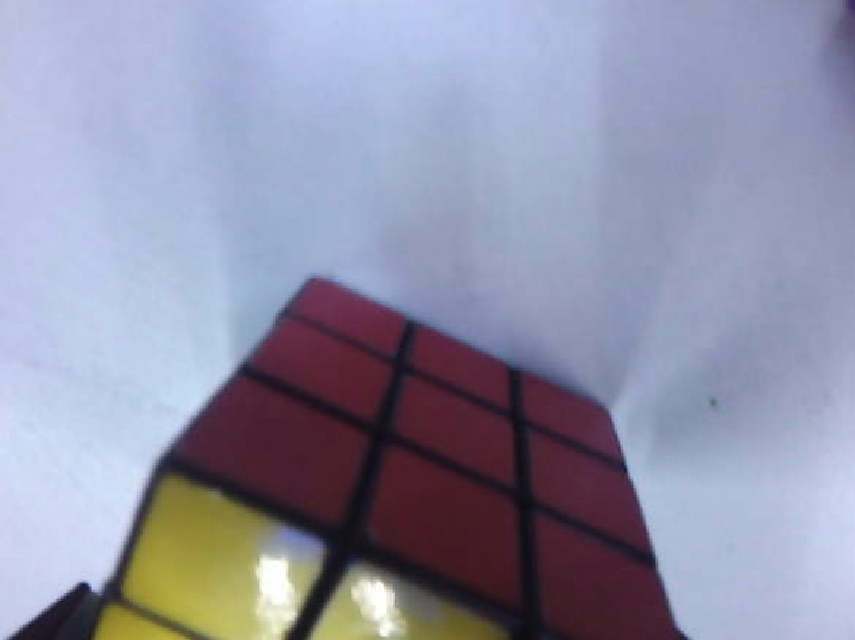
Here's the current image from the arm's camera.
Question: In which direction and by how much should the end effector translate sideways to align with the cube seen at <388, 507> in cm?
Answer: 0.6 cm to the right

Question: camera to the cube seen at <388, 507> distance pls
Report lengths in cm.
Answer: about 7.6 cm

